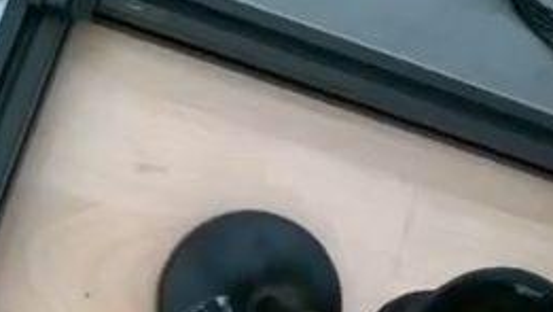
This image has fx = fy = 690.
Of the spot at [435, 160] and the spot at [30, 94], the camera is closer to the spot at [30, 94].
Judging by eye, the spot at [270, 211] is 25.1 centimeters from the camera.
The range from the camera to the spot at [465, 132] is 26.4 centimeters.
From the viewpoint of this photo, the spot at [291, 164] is 25.6 centimeters away.
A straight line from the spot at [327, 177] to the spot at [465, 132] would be 5.6 centimeters long.
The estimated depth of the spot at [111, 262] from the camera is 24.0 centimeters.
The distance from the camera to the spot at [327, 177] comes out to 25.8 centimeters.
